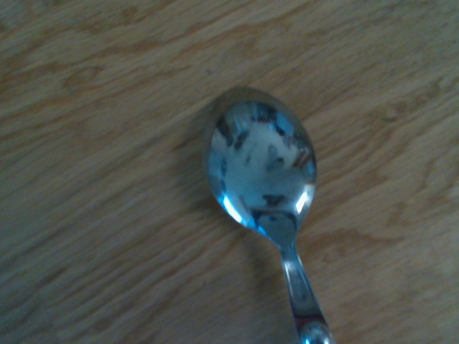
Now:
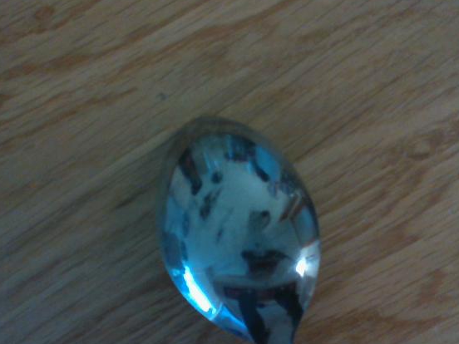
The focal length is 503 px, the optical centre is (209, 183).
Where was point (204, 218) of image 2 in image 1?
[238, 148]
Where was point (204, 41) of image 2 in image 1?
[239, 35]
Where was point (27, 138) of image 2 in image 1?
[112, 98]
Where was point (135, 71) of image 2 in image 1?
[190, 54]
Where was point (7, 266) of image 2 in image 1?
[94, 188]
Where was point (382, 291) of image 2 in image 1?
[361, 214]
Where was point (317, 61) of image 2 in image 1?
[319, 52]
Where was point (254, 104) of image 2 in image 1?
[273, 80]
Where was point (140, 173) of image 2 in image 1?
[190, 126]
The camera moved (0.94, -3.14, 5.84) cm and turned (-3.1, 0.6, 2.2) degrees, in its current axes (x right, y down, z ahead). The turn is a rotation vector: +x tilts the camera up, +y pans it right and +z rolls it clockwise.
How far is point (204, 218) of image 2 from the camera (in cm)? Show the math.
In image 1: (238, 148)
Lens distortion: small
With the camera's turn undone = (238, 148) rotated by (3.1, -0.6, -2.2) degrees = (231, 120)
Parallax in y = 120 − 218 = -98 px
Pixels from centre = 120 − 183 = -63 px
Depth = (focal length × move down − pixels from centre × move ahead) ÷ parallax = (503 × (-3.14) − (-63) × 5.84) ÷ (-98) = (-1579.42 − (-367.92)) ÷ (-98) = -1211.5 ÷ (-98) = 12.4 cm
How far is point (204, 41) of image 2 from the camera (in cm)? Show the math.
In image 1: (239, 35)
Lens distortion: small
With the camera's turn undone = (239, 35) rotated by (3.1, -0.6, -2.2) degrees = (228, 4)
Parallax in y = 4 − 41 = -37 px
Pixels from centre = 4 − 183 = -179 px
Depth = (focal length × move down − pixels from centre × move ahead) ÷ parallax = (503 × (-3.14) − (-179) × 5.84) ÷ (-37) = (-1579.42 − (-1045.36)) ÷ (-37) = -534.06 ÷ (-37) = 14.4 cm
